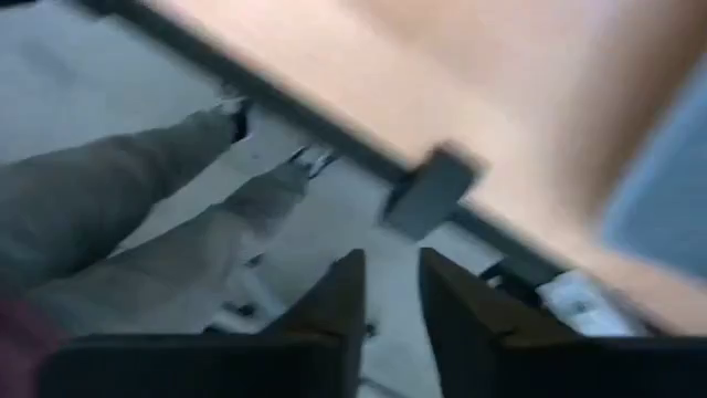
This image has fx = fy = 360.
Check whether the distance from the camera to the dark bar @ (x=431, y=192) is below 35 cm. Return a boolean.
True
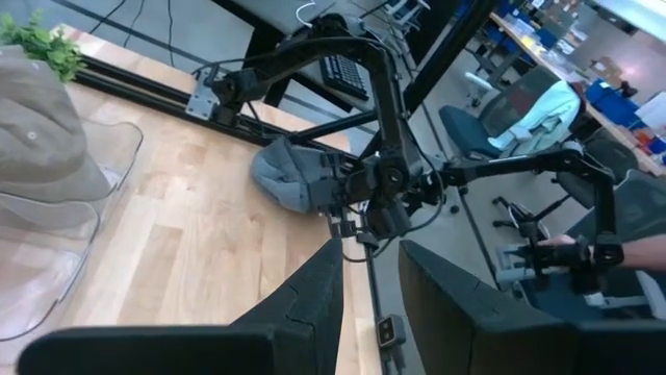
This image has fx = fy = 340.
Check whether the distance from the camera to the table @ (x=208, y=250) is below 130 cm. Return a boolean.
True
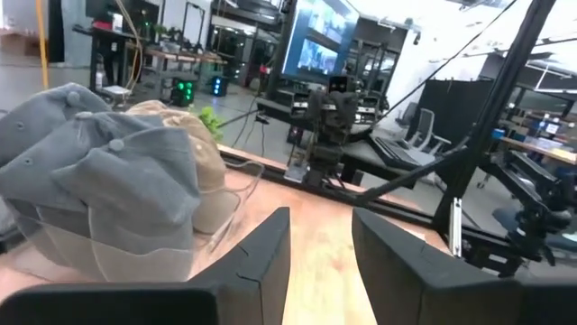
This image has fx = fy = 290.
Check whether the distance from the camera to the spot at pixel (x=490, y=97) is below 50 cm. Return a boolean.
False
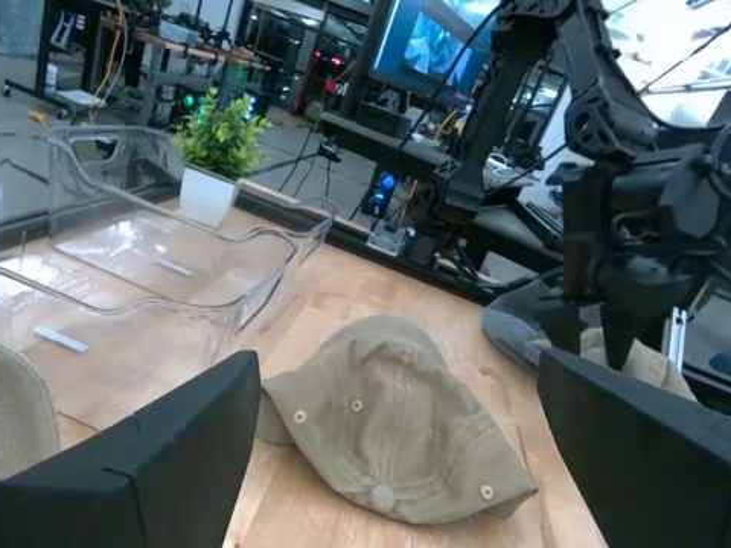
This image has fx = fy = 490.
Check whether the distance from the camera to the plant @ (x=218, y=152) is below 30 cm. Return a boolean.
False
